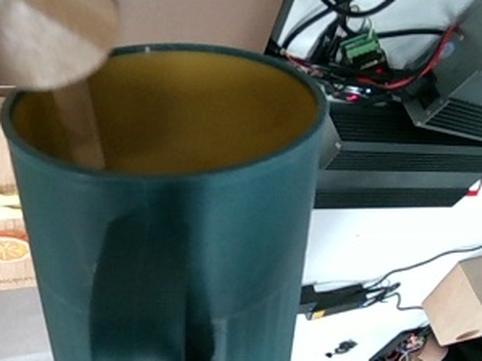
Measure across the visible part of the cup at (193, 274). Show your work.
Real size: about 6.7 cm
Endpoints: (43, 307), (304, 250)
Size in pixels = sqrt((304 - 43)^2 + (307 - 250)^2) = 267 px
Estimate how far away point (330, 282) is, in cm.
107.8
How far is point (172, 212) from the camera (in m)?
0.125
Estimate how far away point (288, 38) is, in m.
0.538
